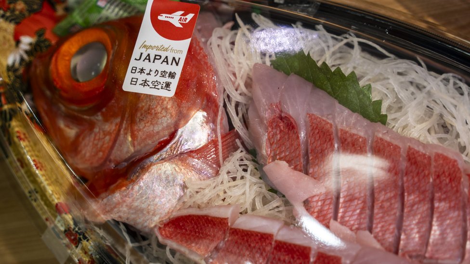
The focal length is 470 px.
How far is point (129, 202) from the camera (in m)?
0.242
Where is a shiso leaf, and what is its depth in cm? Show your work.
Position in the image: (332, 83)
Opposite edges: (277, 54), (385, 114)
Size in pixels = sqrt((385 - 277)^2 + (114 - 54)^2) = 124 px
True size: about 6.5 cm
Depth = focal length * true size / size in pixels = 470 * 6.5 / 124 = 24.6 cm
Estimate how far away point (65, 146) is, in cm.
26.2
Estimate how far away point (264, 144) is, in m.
0.236
